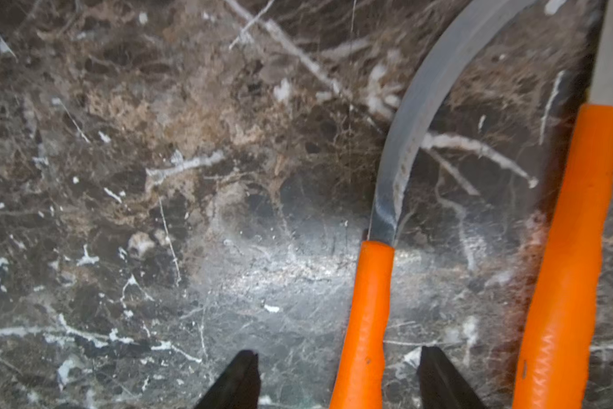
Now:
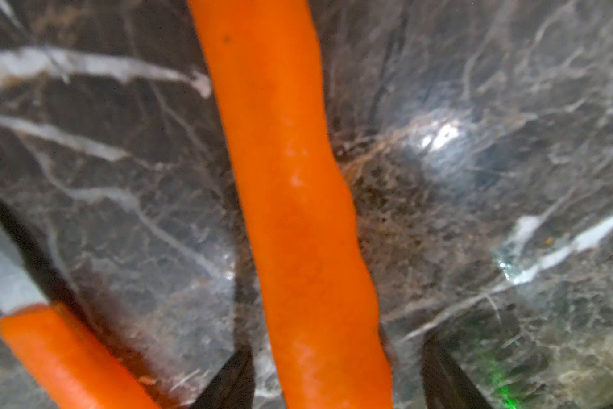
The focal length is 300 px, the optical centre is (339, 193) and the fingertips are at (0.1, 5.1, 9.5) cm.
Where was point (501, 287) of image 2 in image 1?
out of view
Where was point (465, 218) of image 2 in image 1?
out of view
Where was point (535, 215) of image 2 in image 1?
out of view
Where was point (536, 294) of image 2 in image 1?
out of view
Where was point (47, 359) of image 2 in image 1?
[376, 271]
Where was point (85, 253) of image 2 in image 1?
[418, 228]
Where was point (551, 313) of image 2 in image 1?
out of view
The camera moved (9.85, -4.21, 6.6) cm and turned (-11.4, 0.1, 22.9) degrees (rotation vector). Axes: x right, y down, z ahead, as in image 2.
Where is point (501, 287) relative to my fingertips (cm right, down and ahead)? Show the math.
Match in image 1: out of view, so can't triangulate
Estimated depth ≈ 8.7 cm
Right of the camera ≈ 4.7 cm
Down from the camera ≈ 2.5 cm
Offset = (right, down, depth) − fingertips = (4.7, 2.5, 8.7) − (0.1, 5.1, 9.5) = (4.6, -2.6, -0.8) cm
Would closing now pinch that exact spot? no
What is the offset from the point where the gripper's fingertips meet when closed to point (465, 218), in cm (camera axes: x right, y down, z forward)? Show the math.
Match in image 1: out of view, so can't triangulate
Estimated depth ≈ 7.5 cm
Right of the camera = (x − centre x) × depth / focal length = (465 − 339) × 7.5 / 300 = 3.1 cm
Down from the camera = (y − centre y) × depth / focal length = (218 − 193) × 7.5 / 300 = 0.6 cm
Offset = (right, down, depth) − fingertips = (3.1, 0.6, 7.5) − (0.1, 5.1, 9.5) = (3.0, -4.5, -2.0) cm
Would closing now pinch that exact spot? no
